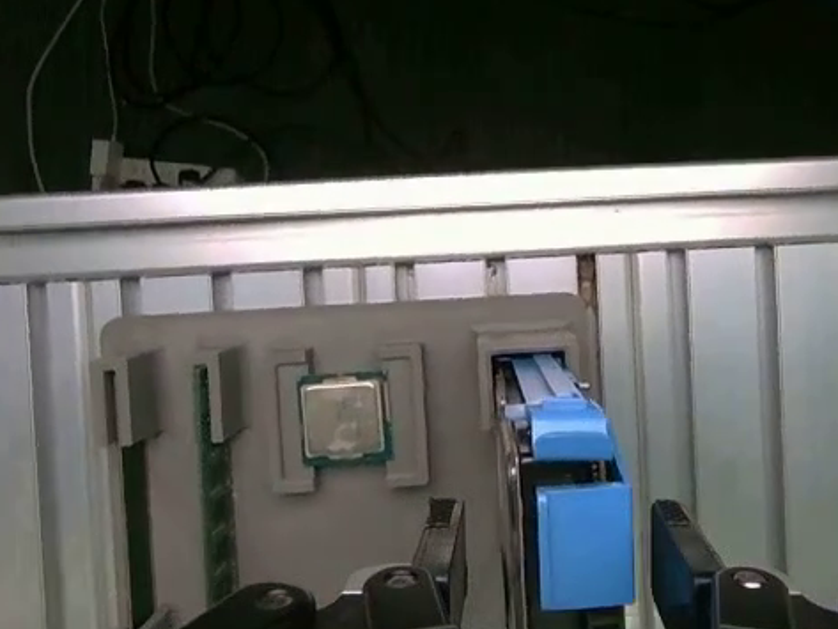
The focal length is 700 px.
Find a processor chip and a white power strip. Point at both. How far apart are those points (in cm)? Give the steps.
Processor chip: at (339, 406), depth: about 28.5 cm
White power strip: at (116, 169), depth: about 109.3 cm
Difference in the image plane: about 59.5 cm
Depth difference = 109.3 - 28.5 = 80.8 cm
Straight-line distance = sqrt(difference in the image plane^2 + depth difference^2) = sqrt(59.5^2 + 80.8^2) = 100.3 cm
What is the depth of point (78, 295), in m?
0.301
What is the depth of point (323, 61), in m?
1.132
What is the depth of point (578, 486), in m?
0.150
